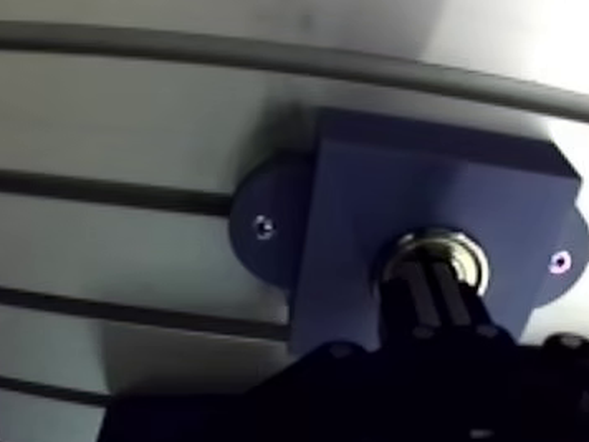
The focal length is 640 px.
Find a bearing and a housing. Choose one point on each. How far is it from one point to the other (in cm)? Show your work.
Bearing: pixel (440, 244), depth ≈ 17.3 cm
Housing: pixel (427, 191), depth ≈ 16.8 cm
Difference across the image ≈ 1.5 cm
Depth difference = 17.3 - 16.8 = 0.5 cm
Straight-line distance = √(difference across the image² + depth difference²) = √(1.5² + 0.5²) = 1.6 cm
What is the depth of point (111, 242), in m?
0.207
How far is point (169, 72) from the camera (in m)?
0.175
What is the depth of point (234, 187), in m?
0.195
